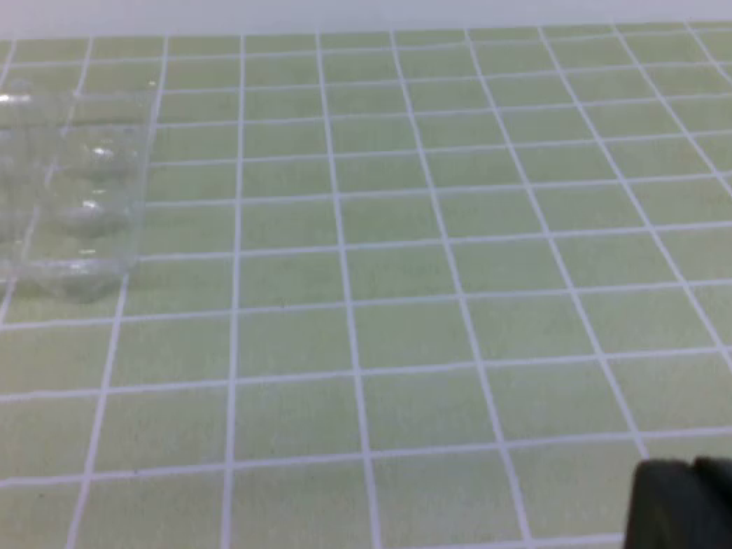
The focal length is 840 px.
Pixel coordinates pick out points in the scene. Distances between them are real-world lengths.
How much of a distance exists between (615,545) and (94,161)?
11.75 inches

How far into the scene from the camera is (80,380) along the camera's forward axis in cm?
31.4

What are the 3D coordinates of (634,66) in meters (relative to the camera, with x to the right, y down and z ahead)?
(0.160, -0.124, 0.510)

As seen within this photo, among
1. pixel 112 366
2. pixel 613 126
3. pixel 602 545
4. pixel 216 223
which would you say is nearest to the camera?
pixel 602 545

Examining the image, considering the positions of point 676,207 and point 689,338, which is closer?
point 689,338

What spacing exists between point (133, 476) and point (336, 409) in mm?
74

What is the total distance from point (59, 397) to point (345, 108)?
0.234 m

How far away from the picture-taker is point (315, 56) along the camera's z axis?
0.509m

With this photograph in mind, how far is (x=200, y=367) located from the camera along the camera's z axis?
12.58 inches

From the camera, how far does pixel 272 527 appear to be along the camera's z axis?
269mm

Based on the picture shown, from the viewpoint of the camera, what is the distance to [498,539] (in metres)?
0.269

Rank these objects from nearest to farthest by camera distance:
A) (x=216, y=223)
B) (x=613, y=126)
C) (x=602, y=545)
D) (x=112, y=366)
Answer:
1. (x=602, y=545)
2. (x=112, y=366)
3. (x=216, y=223)
4. (x=613, y=126)

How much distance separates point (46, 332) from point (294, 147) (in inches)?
6.46

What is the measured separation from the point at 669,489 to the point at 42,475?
233 mm

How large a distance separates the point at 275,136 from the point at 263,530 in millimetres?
235

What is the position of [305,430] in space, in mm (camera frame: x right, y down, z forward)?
(-21, 56, 298)

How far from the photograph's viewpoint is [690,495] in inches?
4.03

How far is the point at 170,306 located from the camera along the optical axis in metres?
0.345

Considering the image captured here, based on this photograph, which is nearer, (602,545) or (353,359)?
(602,545)

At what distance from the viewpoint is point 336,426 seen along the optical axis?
30.0cm

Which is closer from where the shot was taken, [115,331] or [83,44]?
[115,331]

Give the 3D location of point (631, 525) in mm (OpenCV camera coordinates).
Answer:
(36, 34, 115)

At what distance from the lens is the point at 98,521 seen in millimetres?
269
